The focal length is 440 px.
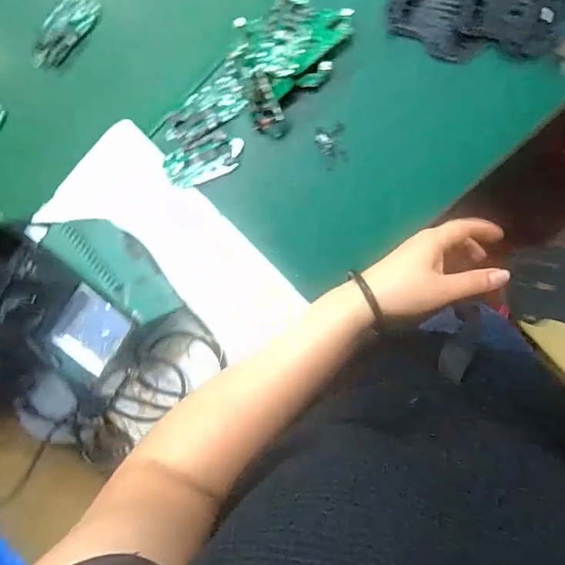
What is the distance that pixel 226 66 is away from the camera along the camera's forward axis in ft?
1.635

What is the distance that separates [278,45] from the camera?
0.470 m

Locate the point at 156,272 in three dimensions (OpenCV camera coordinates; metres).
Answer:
(-0.149, -0.014, 0.546)

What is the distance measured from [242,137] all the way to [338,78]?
0.128 m

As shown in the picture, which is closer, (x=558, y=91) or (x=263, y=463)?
(x=263, y=463)

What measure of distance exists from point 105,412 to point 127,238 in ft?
0.739

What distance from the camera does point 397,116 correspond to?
486mm

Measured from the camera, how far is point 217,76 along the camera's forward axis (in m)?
0.506

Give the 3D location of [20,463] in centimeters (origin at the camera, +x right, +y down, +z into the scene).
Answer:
(-28.5, 19.7, 52.1)

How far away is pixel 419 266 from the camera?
0.349 metres

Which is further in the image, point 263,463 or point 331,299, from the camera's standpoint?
point 331,299

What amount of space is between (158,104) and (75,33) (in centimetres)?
11.8

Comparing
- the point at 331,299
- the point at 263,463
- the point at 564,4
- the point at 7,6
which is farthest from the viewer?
the point at 7,6

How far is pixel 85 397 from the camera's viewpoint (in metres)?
0.586

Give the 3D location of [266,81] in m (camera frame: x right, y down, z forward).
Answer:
(-0.016, -0.217, 0.471)

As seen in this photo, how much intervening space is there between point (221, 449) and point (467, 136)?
40.6 cm

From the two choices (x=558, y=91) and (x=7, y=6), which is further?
(x=7, y=6)

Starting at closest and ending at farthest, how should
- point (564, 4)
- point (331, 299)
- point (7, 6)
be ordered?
point (331, 299)
point (564, 4)
point (7, 6)

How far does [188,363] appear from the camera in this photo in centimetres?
57.3

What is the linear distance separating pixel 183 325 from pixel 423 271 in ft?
1.054

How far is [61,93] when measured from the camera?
22.07 inches

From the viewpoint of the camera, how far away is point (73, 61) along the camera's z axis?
54.9cm

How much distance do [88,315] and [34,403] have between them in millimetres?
194
